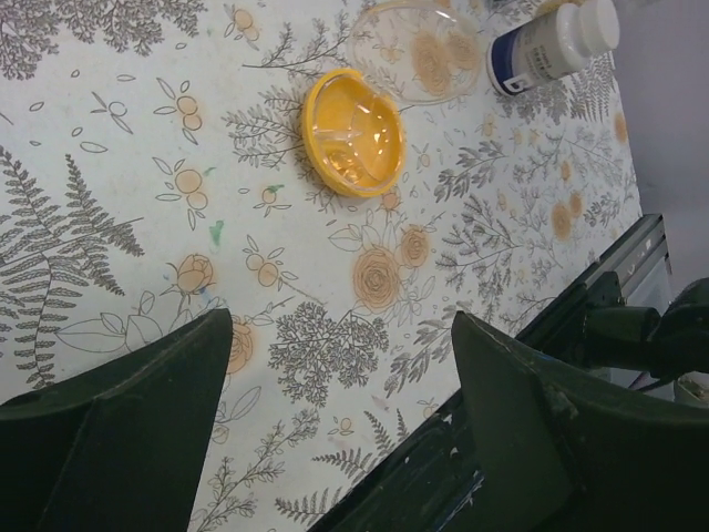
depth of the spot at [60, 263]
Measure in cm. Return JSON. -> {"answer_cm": 17.2}
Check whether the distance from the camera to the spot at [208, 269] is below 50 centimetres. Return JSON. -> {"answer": true}
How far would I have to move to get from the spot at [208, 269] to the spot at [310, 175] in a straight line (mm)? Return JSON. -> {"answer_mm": 81}
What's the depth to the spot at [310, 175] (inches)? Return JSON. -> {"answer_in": 9.8}
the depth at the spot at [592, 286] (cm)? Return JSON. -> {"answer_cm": 47.3}
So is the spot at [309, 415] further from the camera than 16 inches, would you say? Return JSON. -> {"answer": false}
